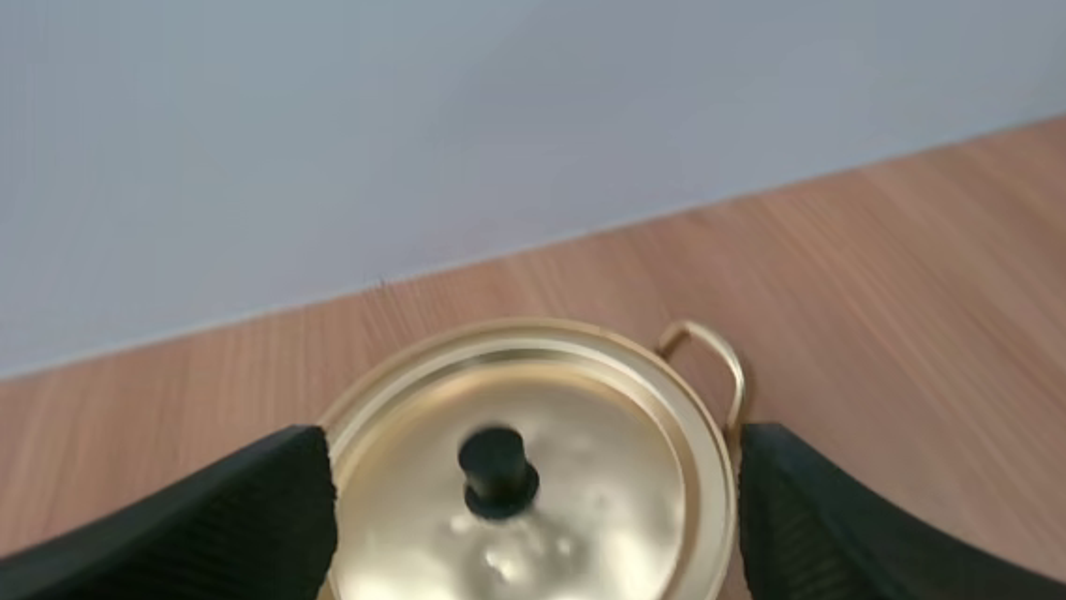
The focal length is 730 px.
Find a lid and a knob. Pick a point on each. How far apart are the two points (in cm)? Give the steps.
Lid: at (564, 576), depth ≈ 24.5 cm
Knob: at (497, 467), depth ≈ 24.8 cm
Difference in the image plane ≈ 4.3 cm
Depth difference = 24.8 − 24.5 = 0.3 cm
Distance = √(difference in the image plane² + depth difference²) = √(4.3² + 0.3²) = 4.3 cm
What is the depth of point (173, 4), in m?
0.33
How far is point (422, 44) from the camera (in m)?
0.38
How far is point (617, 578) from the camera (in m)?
0.25
